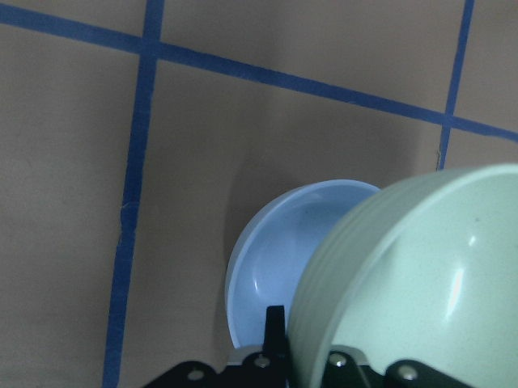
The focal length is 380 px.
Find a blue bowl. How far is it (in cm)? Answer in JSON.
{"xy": [276, 246], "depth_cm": 25.5}
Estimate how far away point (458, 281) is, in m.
0.17
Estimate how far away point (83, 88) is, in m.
0.21
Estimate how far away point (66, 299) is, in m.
0.22
